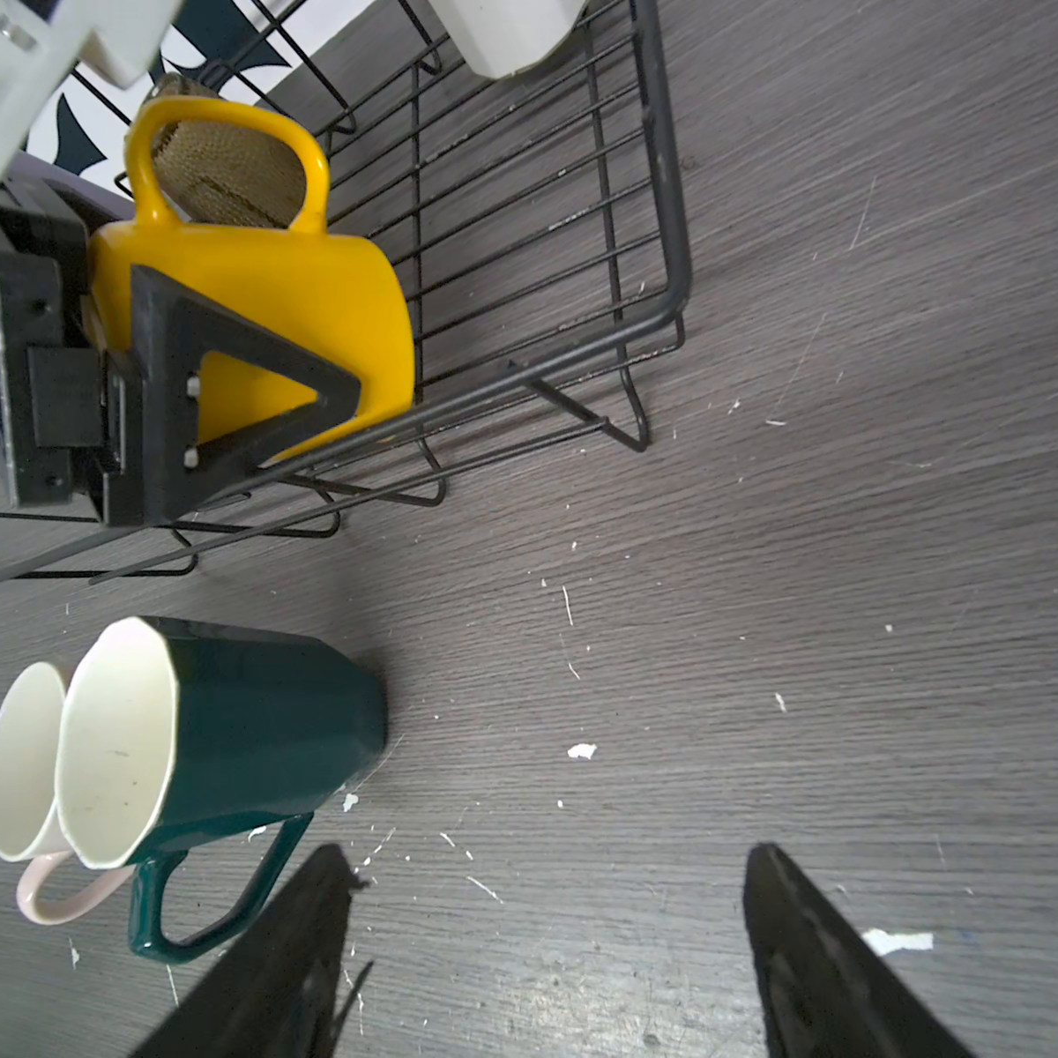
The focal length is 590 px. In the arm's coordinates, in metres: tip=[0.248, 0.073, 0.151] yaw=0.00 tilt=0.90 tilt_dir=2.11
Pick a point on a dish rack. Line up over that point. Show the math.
Dish rack: at (508, 185)
Spot straight below the gripper: (760, 781)
Error right in the image ~ -0.105 m
Error up in the image ~ 0.285 m
Image right, in the arm's axes = (cos(yaw), sin(yaw)) = (cos(0.00), sin(0.00)) = (1.000, 0.000)
Image up, in the arm's axes = (-sin(yaw), cos(yaw)) = (0.000, 1.000)
Move = error right * image right + error up * image up = -0.105 * (1.000, 0.000) + 0.285 * (0.000, 1.000) = (-0.105, 0.285) m
Goal = tip + move = (0.248, 0.073) + (-0.105, 0.285) = (0.143, 0.358) m
Distance to move = sqrt((-0.105)**2 + 0.285**2) = 0.304 m
Lined up before the move (within 0.02 m)? 0.304 >= 0.02, so no
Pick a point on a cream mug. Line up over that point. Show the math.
Cream mug: at (19, 802)
Spot straight below the gripper: (760, 781)
Error right in the image ~ -0.332 m
Error up in the image ~ -0.018 m
Image right, in the arm's axes = (cos(yaw), sin(yaw)) = (cos(0.00), sin(0.00)) = (1.000, 0.000)
Image up, in the arm's axes = (-sin(yaw), cos(yaw)) = (0.000, 1.000)
Move = error right * image right + error up * image up = -0.332 * (1.000, 0.000) + (-0.018) * (0.000, 1.000) = (-0.332, -0.018) m
Goal = tip + move = (0.248, 0.073) + (-0.332, -0.018) = (-0.084, 0.055) m
Distance to move = sqrt((-0.332)**2 + (-0.018)**2) = 0.332 m
Lined up before the move (within 0.02 m)? 0.332 >= 0.02, so no
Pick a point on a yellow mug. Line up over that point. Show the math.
Yellow mug: at (314, 284)
Spot straight below the gripper: (760, 781)
Error right in the image ~ -0.114 m
Error up in the image ~ 0.163 m
Image right, in the arm's axes = (cos(yaw), sin(yaw)) = (cos(0.00), sin(0.00)) = (1.000, 0.000)
Image up, in the arm's axes = (-sin(yaw), cos(yaw)) = (0.000, 1.000)
Move = error right * image right + error up * image up = -0.114 * (1.000, 0.000) + 0.163 * (0.000, 1.000) = (-0.114, 0.163) m
Goal = tip + move = (0.248, 0.073) + (-0.114, 0.163) = (0.134, 0.236) m
Distance to move = sqrt((-0.114)**2 + 0.163**2) = 0.199 m
Lined up before the move (within 0.02 m)? 0.199 >= 0.02, so no
